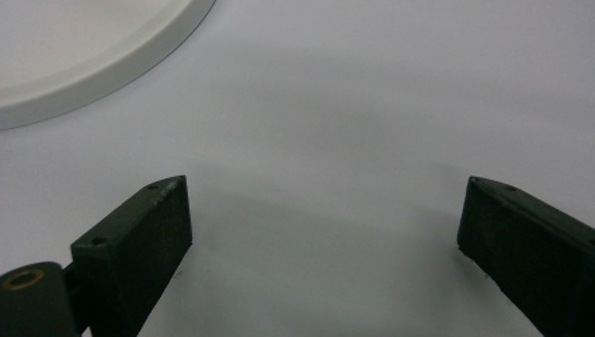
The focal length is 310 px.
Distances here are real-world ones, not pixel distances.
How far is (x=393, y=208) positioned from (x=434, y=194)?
0.016 metres

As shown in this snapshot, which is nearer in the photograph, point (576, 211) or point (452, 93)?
point (576, 211)

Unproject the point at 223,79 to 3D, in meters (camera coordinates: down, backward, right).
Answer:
(-0.038, -0.131, -0.032)

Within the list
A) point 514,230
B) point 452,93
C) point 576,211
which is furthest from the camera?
point 452,93

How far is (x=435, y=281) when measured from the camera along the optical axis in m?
0.097

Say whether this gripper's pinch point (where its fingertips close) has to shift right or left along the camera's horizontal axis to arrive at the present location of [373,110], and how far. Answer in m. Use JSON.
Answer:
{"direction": "right", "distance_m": 0.022}

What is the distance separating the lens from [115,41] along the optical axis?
0.132 m

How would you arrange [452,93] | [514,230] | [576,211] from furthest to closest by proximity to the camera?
[452,93] → [576,211] → [514,230]

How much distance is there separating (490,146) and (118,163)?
0.143 metres

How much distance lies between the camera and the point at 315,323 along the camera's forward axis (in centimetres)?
9.4

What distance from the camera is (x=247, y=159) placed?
11.6cm

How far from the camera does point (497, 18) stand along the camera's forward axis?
0.144 m

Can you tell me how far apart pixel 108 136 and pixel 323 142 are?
85 millimetres

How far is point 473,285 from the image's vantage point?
0.097 meters

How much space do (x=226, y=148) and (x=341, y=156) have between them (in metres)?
0.044

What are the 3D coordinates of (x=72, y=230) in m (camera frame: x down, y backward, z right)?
(0.022, -0.107, -0.079)

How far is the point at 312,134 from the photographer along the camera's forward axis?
12.0cm

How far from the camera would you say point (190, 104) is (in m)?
0.126

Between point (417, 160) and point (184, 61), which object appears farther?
point (184, 61)

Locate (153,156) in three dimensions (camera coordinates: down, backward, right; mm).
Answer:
(-4, -117, -55)

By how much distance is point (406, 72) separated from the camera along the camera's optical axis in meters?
0.132

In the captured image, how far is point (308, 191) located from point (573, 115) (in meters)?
0.111

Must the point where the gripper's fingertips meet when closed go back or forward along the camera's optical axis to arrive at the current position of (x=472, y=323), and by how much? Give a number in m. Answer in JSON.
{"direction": "back", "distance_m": 0.019}

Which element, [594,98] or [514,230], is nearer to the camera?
[514,230]

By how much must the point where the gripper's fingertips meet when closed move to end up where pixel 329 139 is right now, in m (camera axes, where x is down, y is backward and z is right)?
(-0.018, -0.006, 0.004)

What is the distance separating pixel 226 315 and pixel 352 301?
0.131 feet

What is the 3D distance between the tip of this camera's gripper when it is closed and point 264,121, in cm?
3.5
